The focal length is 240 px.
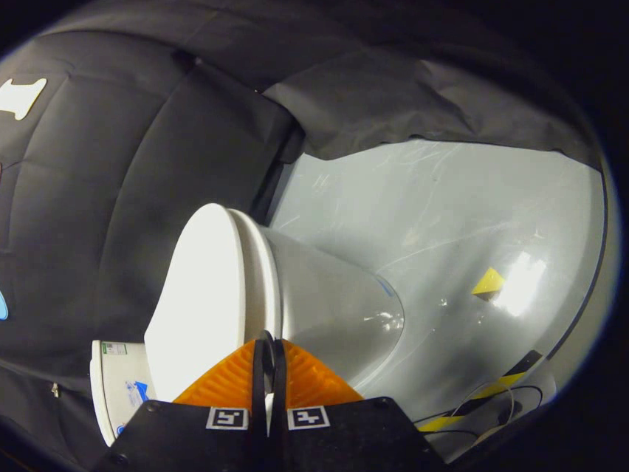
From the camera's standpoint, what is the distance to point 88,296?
0.53 m

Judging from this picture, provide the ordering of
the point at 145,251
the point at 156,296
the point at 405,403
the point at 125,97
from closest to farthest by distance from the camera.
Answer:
the point at 405,403 < the point at 125,97 < the point at 145,251 < the point at 156,296

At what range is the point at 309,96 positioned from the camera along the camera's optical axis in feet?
2.11

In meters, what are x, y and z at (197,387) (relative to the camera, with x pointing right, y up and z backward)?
(-0.047, -0.074, -0.075)

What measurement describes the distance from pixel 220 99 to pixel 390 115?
51.6cm

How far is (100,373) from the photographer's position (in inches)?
10.83

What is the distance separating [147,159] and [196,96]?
271 mm

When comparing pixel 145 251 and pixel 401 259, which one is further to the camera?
pixel 145 251

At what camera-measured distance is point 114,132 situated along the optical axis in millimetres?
427

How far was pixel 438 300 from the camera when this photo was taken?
0.41m

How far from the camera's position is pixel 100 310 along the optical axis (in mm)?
579

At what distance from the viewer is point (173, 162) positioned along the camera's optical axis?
583 mm

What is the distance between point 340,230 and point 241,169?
0.41m

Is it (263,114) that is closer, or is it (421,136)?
(421,136)

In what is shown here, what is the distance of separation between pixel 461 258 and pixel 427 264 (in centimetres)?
7.5

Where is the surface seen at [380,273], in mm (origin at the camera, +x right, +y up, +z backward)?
(149, -93, -520)

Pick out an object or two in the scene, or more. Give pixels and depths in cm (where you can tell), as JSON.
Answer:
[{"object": "toilet lid", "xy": [201, 298]}, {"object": "glossy grey floor", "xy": [456, 225], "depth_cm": 42.8}, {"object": "yellow marker", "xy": [489, 282]}, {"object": "white cistern", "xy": [117, 388], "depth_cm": 27.1}, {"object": "white bowl", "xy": [338, 306]}]

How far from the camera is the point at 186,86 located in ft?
1.69
